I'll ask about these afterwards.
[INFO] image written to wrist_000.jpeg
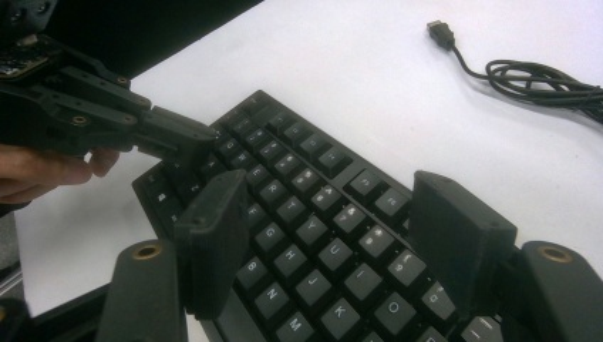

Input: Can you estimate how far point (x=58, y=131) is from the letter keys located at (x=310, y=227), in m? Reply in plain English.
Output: Approximately 0.136 m.
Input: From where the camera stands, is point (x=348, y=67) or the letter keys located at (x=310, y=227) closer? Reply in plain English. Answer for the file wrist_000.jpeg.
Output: Closer: the letter keys located at (x=310, y=227)
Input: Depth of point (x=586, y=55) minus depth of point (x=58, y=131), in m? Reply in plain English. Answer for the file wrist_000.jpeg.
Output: 0.075 m behind.
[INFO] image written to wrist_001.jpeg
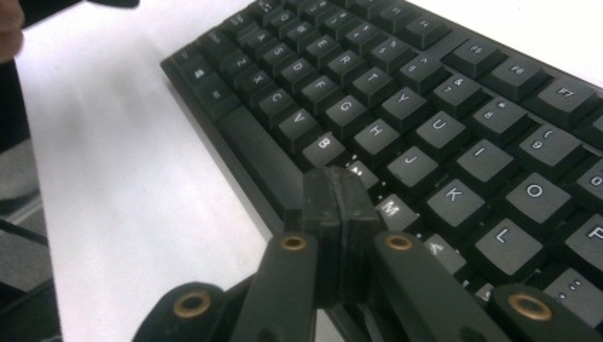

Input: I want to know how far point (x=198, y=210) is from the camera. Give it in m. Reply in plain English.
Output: Estimated at 0.146 m.
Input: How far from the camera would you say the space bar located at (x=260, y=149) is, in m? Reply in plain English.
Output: Roughly 0.135 m.
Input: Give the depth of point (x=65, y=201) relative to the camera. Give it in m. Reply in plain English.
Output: Looks like 0.168 m.
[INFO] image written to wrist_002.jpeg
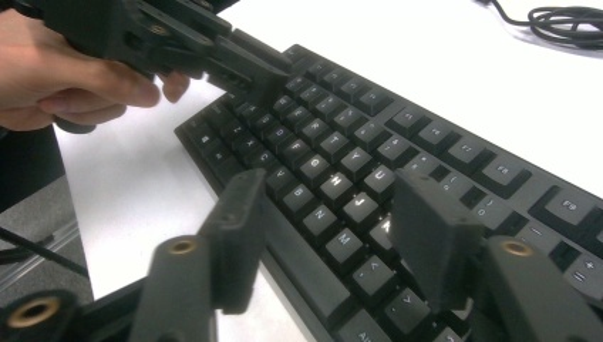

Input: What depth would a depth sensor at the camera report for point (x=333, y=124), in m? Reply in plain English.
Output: Depth: 0.196 m.
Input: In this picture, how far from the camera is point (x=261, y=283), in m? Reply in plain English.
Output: The depth is 0.165 m.
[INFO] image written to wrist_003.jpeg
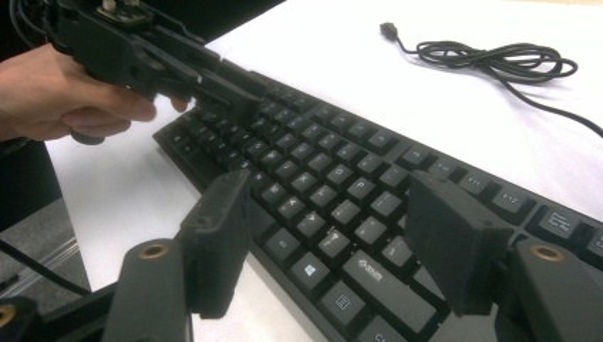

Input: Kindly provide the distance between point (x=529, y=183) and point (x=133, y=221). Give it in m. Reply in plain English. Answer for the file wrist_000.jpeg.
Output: Close to 0.264 m.
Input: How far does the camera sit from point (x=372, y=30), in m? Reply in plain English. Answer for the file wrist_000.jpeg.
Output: Point (x=372, y=30) sits about 0.317 m away.
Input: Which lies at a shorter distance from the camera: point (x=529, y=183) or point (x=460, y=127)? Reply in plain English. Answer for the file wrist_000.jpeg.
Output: Point (x=529, y=183) is nearer.
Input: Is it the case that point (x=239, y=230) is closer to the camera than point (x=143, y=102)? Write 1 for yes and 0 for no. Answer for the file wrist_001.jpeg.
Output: 1
